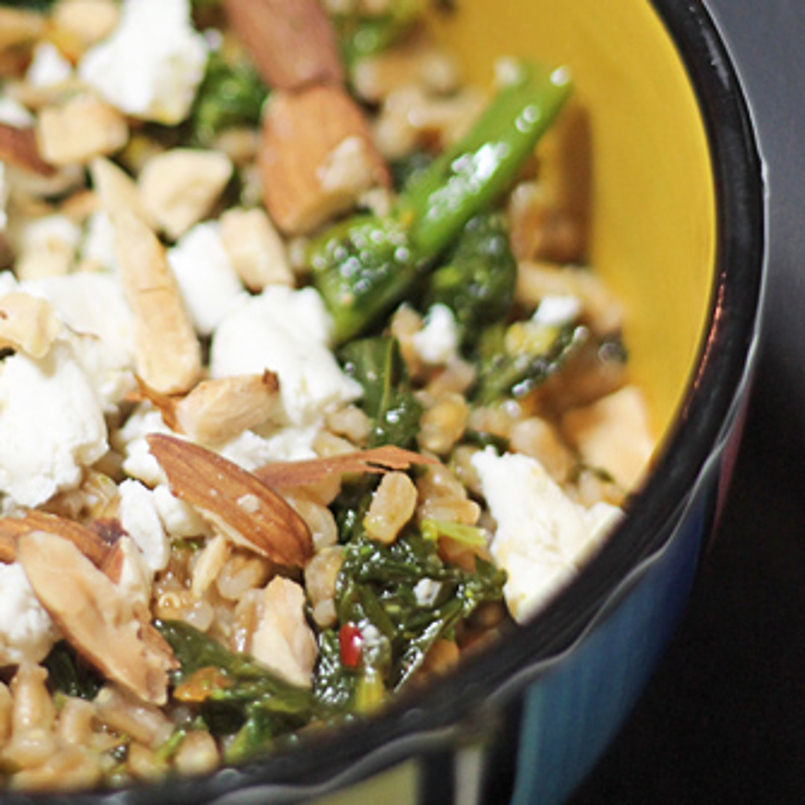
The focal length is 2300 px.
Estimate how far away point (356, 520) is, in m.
0.247
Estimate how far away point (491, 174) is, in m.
0.272
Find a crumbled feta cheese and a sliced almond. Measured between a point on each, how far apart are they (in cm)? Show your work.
Crumbled feta cheese: pixel (537, 529), depth: about 24.1 cm
Sliced almond: pixel (150, 294), depth: about 25.4 cm
Offset across the image: about 4.8 cm
Depth offset = 25.4 - 24.1 = 1.3 cm
Straight-line distance = sqrt(offset across the image^2 + depth offset^2) = sqrt(4.8^2 + 1.3^2) = 5.0 cm
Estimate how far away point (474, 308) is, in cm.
26.6
